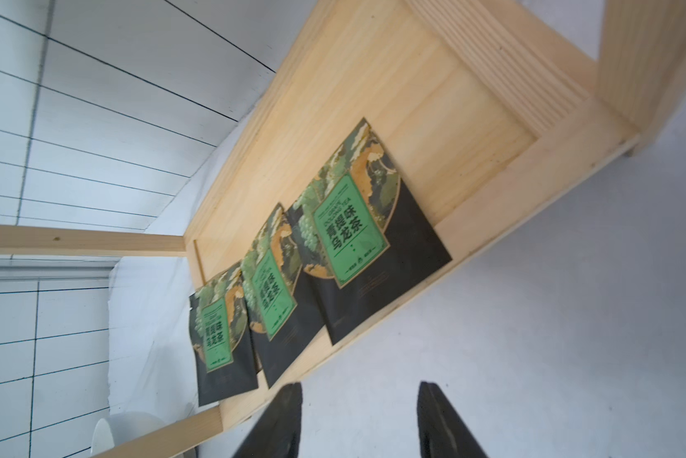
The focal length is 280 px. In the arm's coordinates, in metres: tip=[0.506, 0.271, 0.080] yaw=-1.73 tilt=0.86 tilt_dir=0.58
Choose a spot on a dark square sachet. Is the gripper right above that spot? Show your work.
Dark square sachet: pixel (363, 230)
Where the gripper would land: (434, 359)
Offset right in the image ≈ -0.026 m
Offset up in the image ≈ 0.062 m
Image right, in the arm's axes = (cos(yaw), sin(yaw)) = (cos(-1.73), sin(-1.73)) = (-0.159, -0.987)
Image up, in the arm's axes = (-sin(yaw), cos(yaw)) = (0.987, -0.159)
Move = offset right · image right + offset up · image up = -0.026 · (-0.159, -0.987) + 0.062 · (0.987, -0.159) = (0.065, 0.016) m
Goal = tip + move = (0.506, 0.271) + (0.065, 0.016) = (0.571, 0.287) m
Length of the move = √(0.065² + 0.016²) = 0.067 m
Lined up (within 0.02 m)? 0.067 ≥ 0.02, so no
